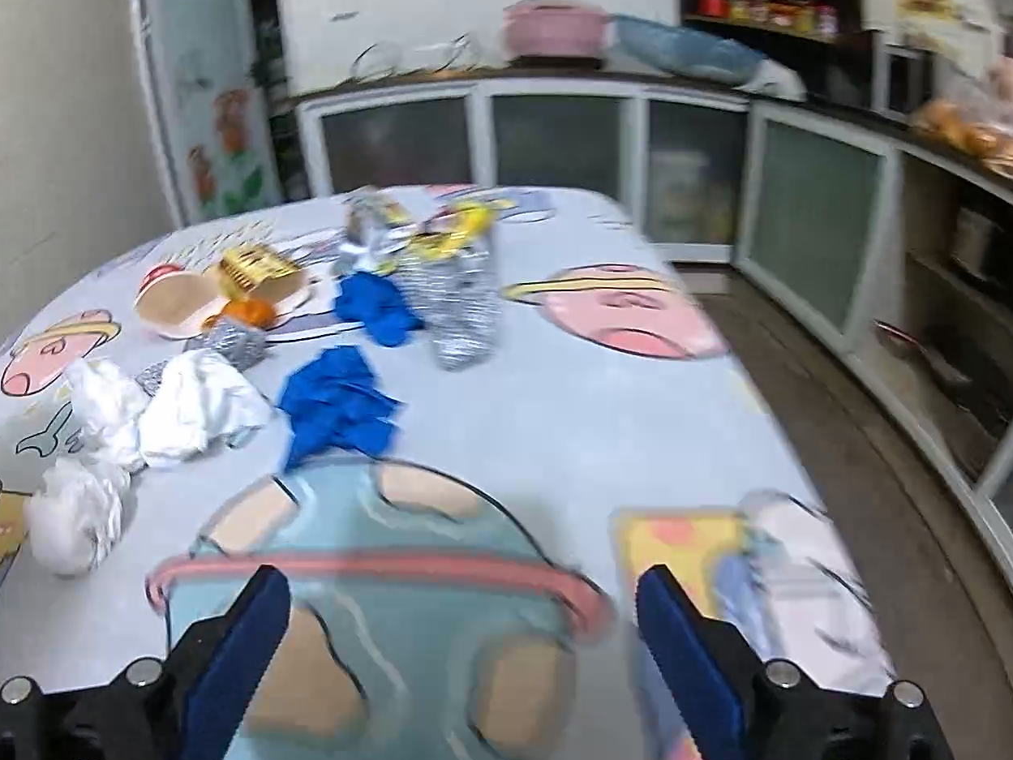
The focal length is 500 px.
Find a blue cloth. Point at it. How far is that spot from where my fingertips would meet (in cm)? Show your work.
Where the fingertips would meet: at (470, 573), depth ≈ 12.9 cm
Blue cloth: at (335, 407), depth ≈ 25.3 cm
Ahead = object depth - fingertip depth = 25.3 - 12.9 = 12.4 cm
Right of the fingertips ≈ -6.9 cm
Down from the fingertips ≈ -5.1 cm
Distance = sqrt(ahead^2 + right^2 + down^2) = sqrt(12.4^2 + (-6.9)^2 + (-5.1)^2) = 15.1 cm
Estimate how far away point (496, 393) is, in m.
0.29
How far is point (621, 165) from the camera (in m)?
1.30
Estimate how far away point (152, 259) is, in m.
0.58
